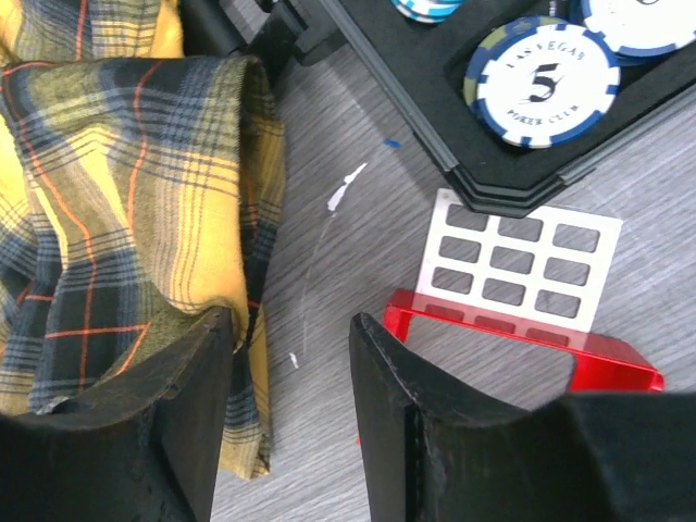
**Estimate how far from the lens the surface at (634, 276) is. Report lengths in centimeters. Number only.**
20.3

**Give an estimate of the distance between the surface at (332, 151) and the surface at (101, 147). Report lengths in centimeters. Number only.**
10.0

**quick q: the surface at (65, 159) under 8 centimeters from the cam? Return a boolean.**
False

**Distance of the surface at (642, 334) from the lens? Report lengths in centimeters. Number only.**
20.5

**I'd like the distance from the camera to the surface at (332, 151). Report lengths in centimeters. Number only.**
22.0

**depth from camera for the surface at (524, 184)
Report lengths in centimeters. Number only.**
15.9

